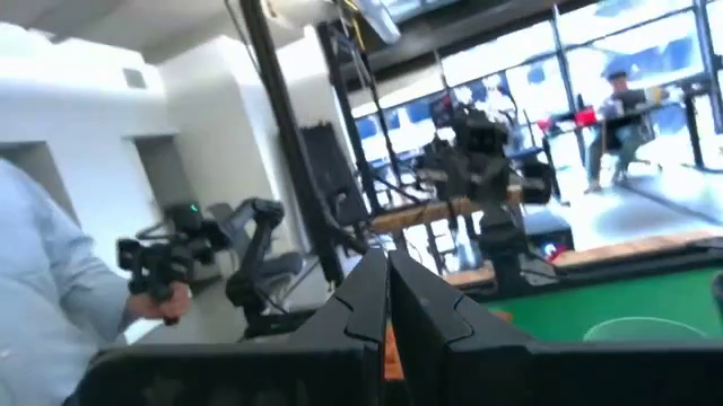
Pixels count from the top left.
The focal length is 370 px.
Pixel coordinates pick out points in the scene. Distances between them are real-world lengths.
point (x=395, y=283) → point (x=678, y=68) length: 4.51 metres
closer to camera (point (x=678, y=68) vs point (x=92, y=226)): Point (x=92, y=226)
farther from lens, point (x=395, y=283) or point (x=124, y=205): Point (x=124, y=205)
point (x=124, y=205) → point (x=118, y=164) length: 0.38 metres
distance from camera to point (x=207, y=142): 3.78 metres
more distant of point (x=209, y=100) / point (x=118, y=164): Point (x=209, y=100)
